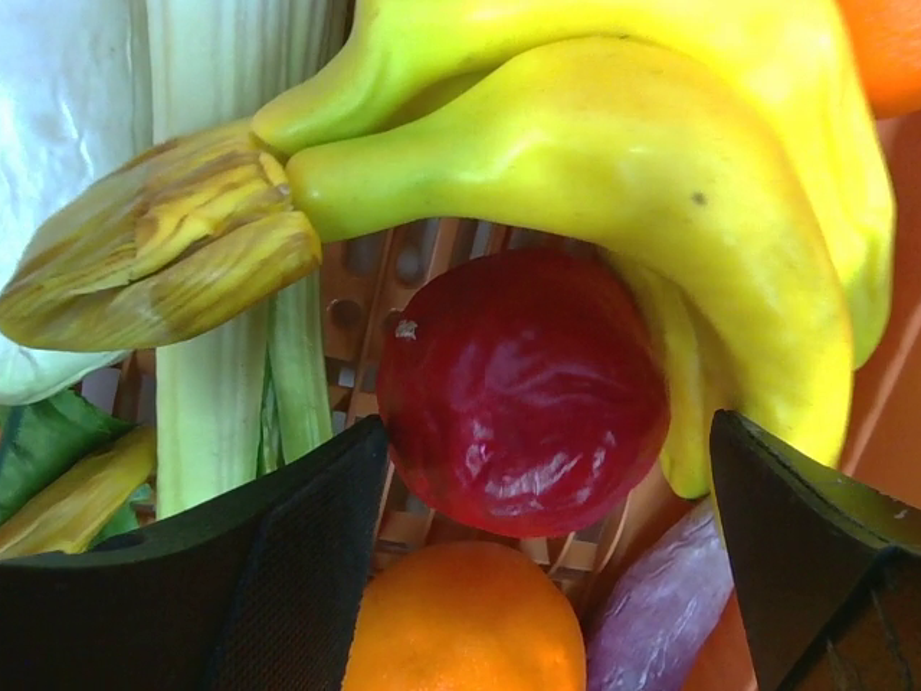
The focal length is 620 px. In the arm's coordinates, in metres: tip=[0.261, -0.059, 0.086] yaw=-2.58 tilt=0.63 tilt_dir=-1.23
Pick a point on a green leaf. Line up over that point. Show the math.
Green leaf: pixel (56, 428)
Spot straight below the gripper: (552, 426)
Error right in the image ≈ -0.124 m
Error up in the image ≈ -0.004 m
Image right, in the arm's axes = (cos(yaw), sin(yaw)) = (cos(-2.58), sin(-2.58)) = (-0.846, -0.533)
Image up, in the arm's axes = (-sin(yaw), cos(yaw)) = (0.533, -0.846)
Move = error right × image right + error up × image up = -0.124 × (-0.846, -0.533) + (-0.004) × (0.533, -0.846) = (0.103, 0.069) m
Goal = tip + move = (0.261, -0.059) + (0.103, 0.069) = (0.364, 0.010) m
Distance to move = √(0.103² + 0.069²) = 0.124 m
Lined up before moving (within 0.02 m)? 0.124 ≥ 0.02, so no
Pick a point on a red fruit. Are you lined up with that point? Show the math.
Red fruit: pixel (523, 403)
Spot straight below the gripper: (552, 426)
Error right in the image ≈ -0.010 m
Error up in the image ≈ 0.014 m
Image right, in the arm's axes = (cos(yaw), sin(yaw)) = (cos(-2.58), sin(-2.58)) = (-0.846, -0.533)
Image up, in the arm's axes = (-sin(yaw), cos(yaw)) = (0.533, -0.846)
Move = error right × image right + error up × image up = -0.010 × (-0.846, -0.533) + 0.014 × (0.533, -0.846) = (0.016, -0.007) m
Goal = tip + move = (0.261, -0.059) + (0.016, -0.007) = (0.277, -0.066) m
Distance to move = √(0.016² + (-0.007)²) = 0.017 m
Lined up (within 0.02 m)? 0.017 < 0.02, so yes
